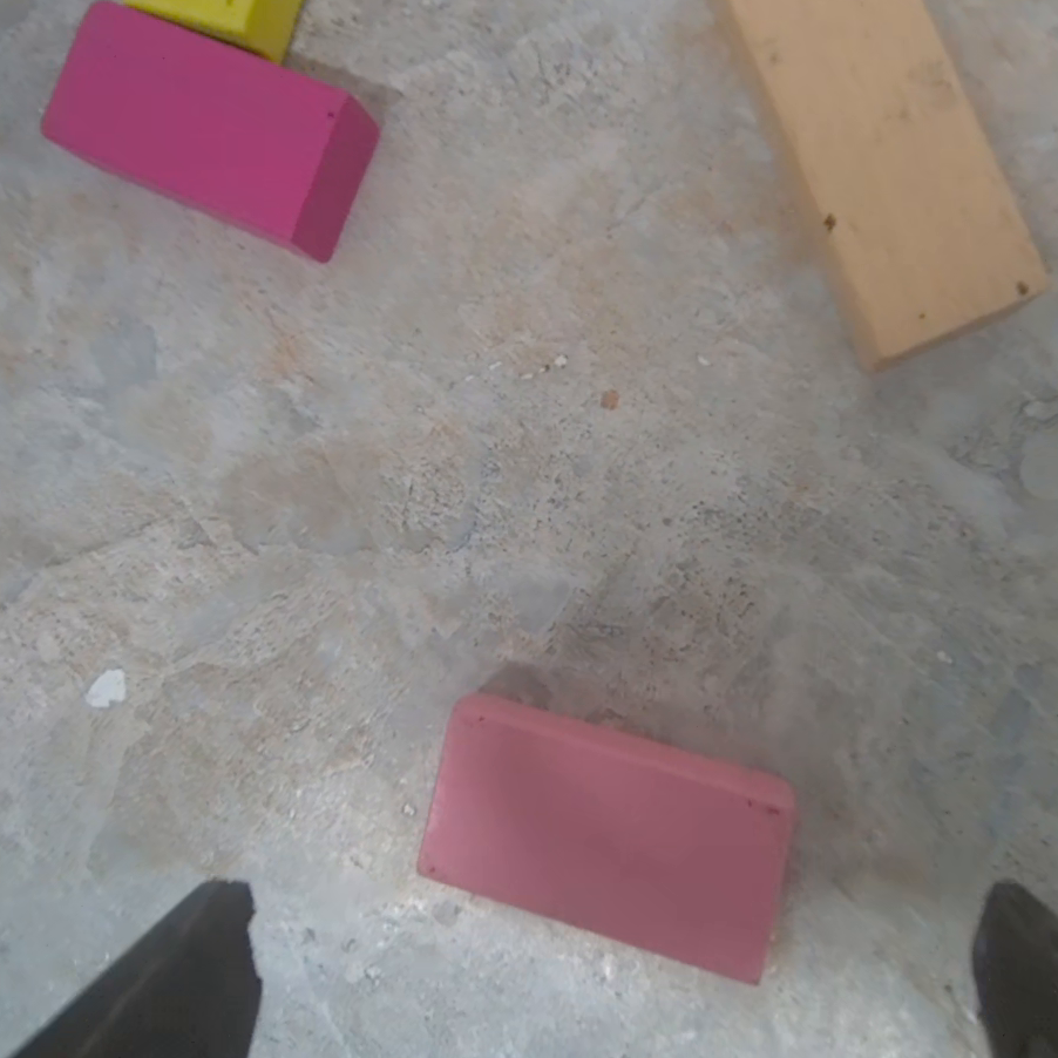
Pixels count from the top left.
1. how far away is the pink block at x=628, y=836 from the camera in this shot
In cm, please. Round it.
Looks like 13 centimetres.
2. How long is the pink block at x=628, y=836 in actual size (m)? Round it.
I'd guess 0.06 metres.
